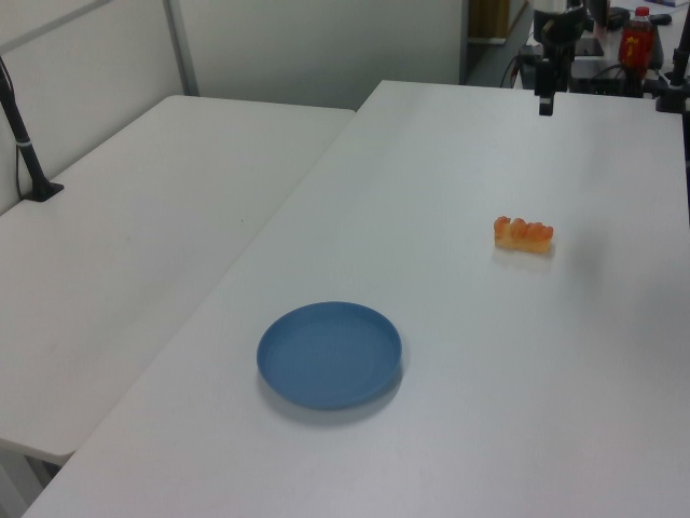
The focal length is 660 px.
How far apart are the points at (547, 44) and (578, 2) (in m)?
0.080
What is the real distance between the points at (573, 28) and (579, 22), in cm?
1.5
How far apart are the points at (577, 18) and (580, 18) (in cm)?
1.0
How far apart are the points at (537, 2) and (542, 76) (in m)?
0.110
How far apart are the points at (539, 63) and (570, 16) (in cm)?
8.0
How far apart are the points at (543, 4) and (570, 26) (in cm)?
5.6
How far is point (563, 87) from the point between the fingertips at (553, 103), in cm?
4.5
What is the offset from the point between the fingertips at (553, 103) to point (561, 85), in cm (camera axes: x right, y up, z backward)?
2.0, 3.5, -2.0
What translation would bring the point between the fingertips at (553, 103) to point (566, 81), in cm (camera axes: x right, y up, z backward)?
2.6, 4.0, -1.1
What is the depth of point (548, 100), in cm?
107.9
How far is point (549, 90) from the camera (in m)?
1.049
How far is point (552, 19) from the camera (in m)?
1.032
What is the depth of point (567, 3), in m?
0.989
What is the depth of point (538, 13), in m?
1.042
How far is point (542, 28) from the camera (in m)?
1.034
